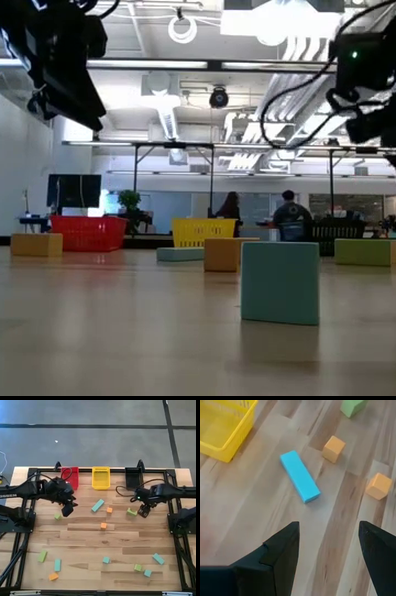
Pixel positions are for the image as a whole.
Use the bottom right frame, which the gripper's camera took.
For this photo, is the surface at [207, 560] or the teal bar at [300, 475] closer to the camera? Reply in plain English. The surface at [207, 560], by the look of it.
For this photo, is the surface at [292, 459] or the surface at [209, 553] closer to the camera? Reply in plain English. The surface at [209, 553], by the look of it.
For this photo, is the surface at [340, 494] or the surface at [200, 559] closer to the camera? Reply in plain English. The surface at [200, 559], by the look of it.
For this photo, is the surface at [388, 535] or the surface at [202, 469] closer to the camera? Reply in plain English. The surface at [388, 535], by the look of it.
how far the surface at [202, 469] from the teal bar at [300, 475]
[centimeters] Reply in plain English. approx 15.7 centimeters
Estimate the real-world distance between the surface at [388, 535] and the surface at [200, 559]. [centimeters] Reply in plain English. It comes to 25.4 centimeters.
how far the surface at [292, 459] from the surface at [209, 553]
[centimeters] Reply in plain English. ~18.7 centimeters
